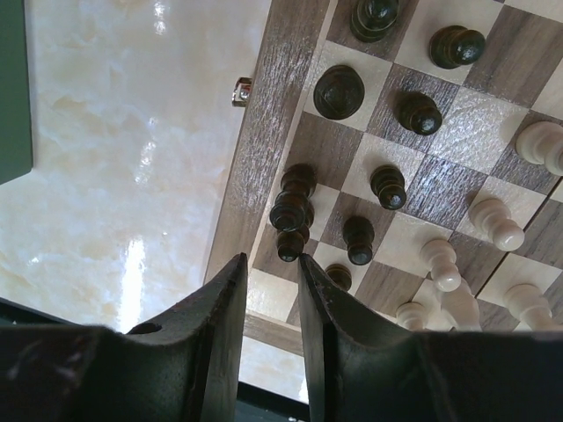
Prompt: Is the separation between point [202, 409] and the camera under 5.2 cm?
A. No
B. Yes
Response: A

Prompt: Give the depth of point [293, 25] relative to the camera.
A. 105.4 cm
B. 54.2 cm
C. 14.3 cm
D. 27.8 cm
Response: C

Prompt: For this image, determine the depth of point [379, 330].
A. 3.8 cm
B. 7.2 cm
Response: B

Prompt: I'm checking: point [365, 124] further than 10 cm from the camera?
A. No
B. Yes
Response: B

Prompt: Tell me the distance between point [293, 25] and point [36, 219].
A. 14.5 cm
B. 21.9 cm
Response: B

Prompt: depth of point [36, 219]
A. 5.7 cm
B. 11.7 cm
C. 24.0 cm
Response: C

